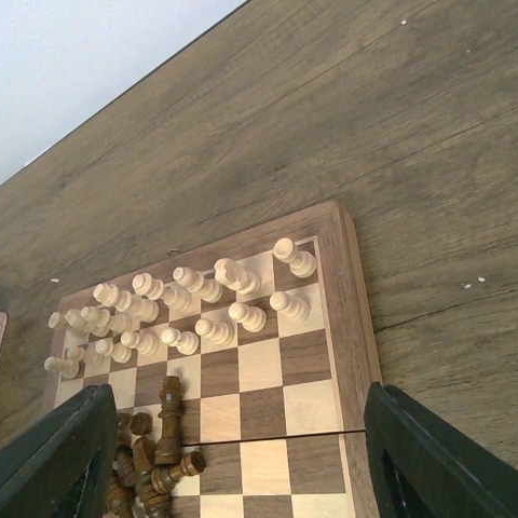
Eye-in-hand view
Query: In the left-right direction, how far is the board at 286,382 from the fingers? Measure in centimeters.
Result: 2.8 right
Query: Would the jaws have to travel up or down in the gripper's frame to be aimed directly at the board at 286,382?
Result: down
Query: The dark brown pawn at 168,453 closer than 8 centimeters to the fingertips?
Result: No
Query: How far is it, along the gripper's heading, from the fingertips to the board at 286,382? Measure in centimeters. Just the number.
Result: 12.4
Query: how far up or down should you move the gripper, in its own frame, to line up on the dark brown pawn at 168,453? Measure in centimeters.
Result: 14.7 down
